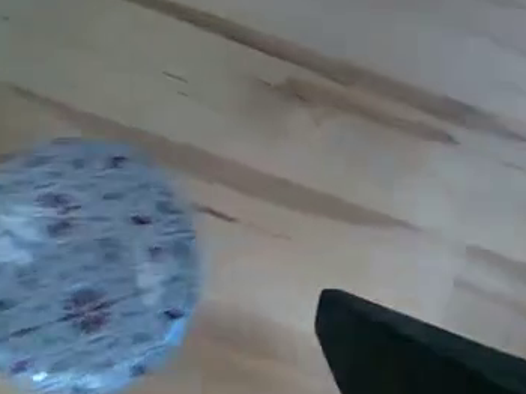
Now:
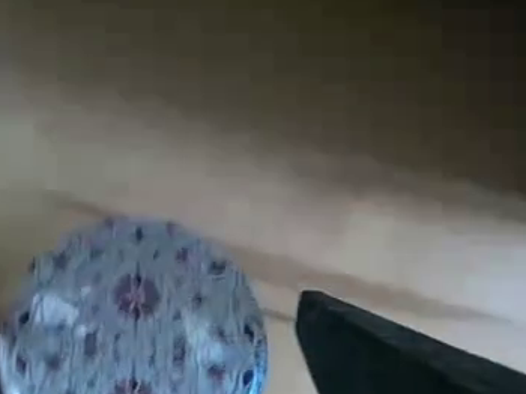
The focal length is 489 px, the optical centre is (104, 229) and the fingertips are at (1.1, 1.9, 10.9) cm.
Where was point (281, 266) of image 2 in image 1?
[225, 167]
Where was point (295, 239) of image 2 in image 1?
[241, 146]
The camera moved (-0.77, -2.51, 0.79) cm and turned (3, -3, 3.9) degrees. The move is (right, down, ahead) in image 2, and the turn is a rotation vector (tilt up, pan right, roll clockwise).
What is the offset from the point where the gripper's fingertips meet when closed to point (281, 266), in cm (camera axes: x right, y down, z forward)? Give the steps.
In image 1: (225, 167)
Lens distortion: small
With the camera's turn undone = (225, 167) rotated by (-3, 3, -3.9) degrees = (248, 183)
Parallax in y = 183 - 266 = -83 px
Pixels from centre = 183 - 229 = -46 px
Depth = (focal length * move down - pixels from centre * move ahead) / parallax = (489 * (-2.51) - (-46) * 0.79) / (-83) = (-1227.39 - (-36.34)) / (-83) = -1191.05 / (-83) = 14.3 cm
Right of the camera = (x - centre x) * depth / focal length = (281 - 104) * 14.3 / 489 = 5.2 cm
Down from the camera = (y - centre y) * depth / focal length = (266 - 229) * 14.3 / 489 = 1.1 cm
Offset = (right, down, depth) - fingertips = (5.2, 1.1, 14.3) - (1.1, 1.9, 10.9) = (4.1, -0.8, 3.4) cm
Is that point where the fingertips would close? no
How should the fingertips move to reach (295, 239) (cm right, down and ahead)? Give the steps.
In image 1: (241, 146)
Lens distortion: small
With the camera's turn undone = (241, 146) rotated by (-3, 3, -3.9) degrees = (263, 161)
Parallax in y = 161 - 239 = -78 px
Pixels from centre = 161 - 229 = -68 px
Depth = (focal length * move down - pixels from centre * move ahead) / parallax = (489 * (-2.51) - (-68) * 0.79) / (-78) = (-1227.39 - (-53.72)) / (-78) = -1173.67 / (-78) = 15.0 cm
Right of the camera = (x - centre x) * depth / focal length = (295 - 104) * 15.0 / 489 = 5.9 cm
Down from the camera = (y - centre y) * depth / focal length = (239 - 229) * 15.0 / 489 = 0.3 cm
Offset = (right, down, depth) - fingertips = (5.9, 0.3, 15.0) - (1.1, 1.9, 10.9) = (4.8, -1.6, 4.1) cm
Is that point where the fingertips would close? no
